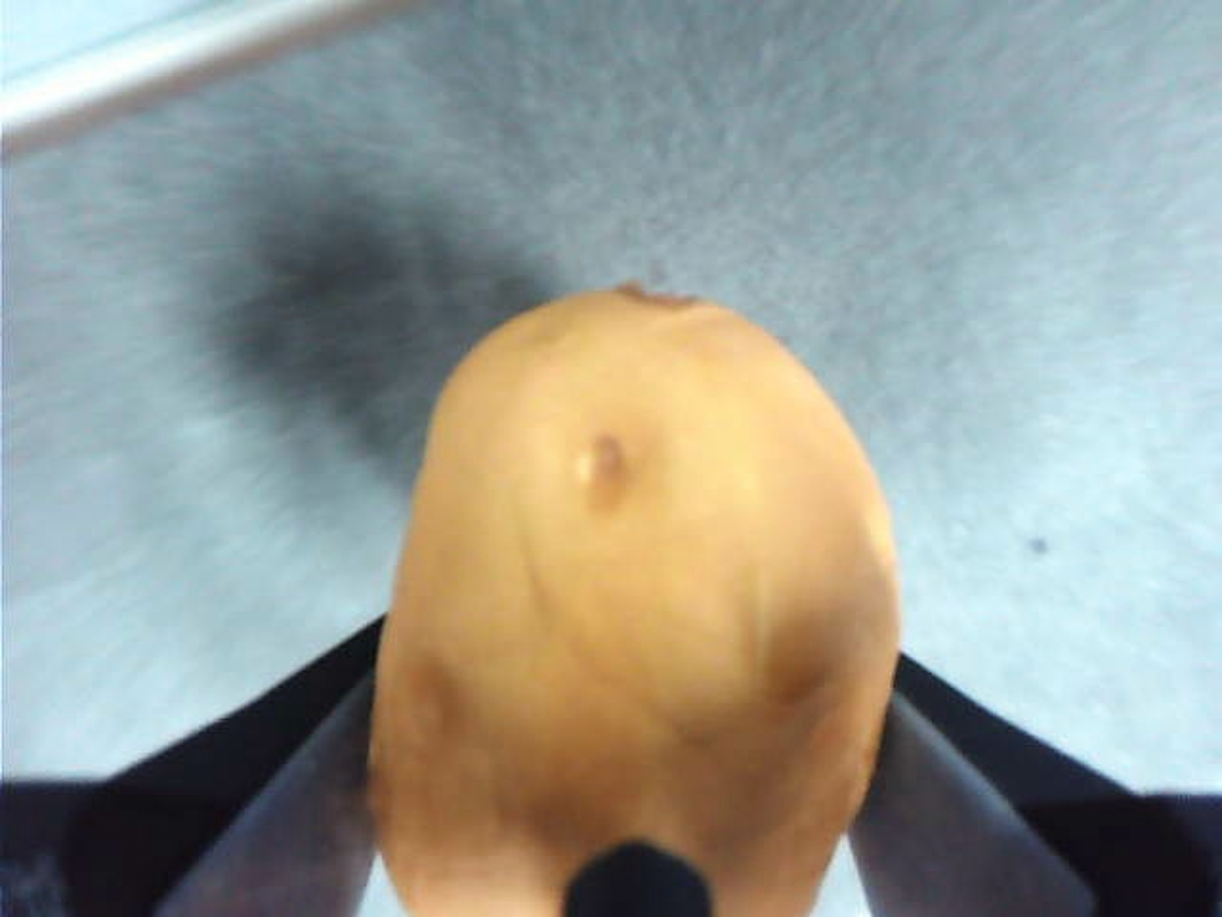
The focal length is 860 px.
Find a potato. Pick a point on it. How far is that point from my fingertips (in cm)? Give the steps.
Where the fingertips would meet: at (625, 622), depth ~ 13.4 cm
Potato: at (642, 612), depth ~ 7.7 cm
Forward = object depth - fingertip depth = 7.7 - 13.4 = -5.7 cm
Right of the fingertips ~ 0.2 cm
Down from the fingertips ~ -1.2 cm
Straight-line distance = sqrt(forward**2 + right**2 + down**2) = sqrt((-5.7)**2 + 0.2**2 + (-1.2)**2) = 5.8 cm
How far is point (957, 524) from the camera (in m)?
0.161
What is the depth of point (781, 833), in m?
0.082
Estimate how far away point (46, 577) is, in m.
0.150
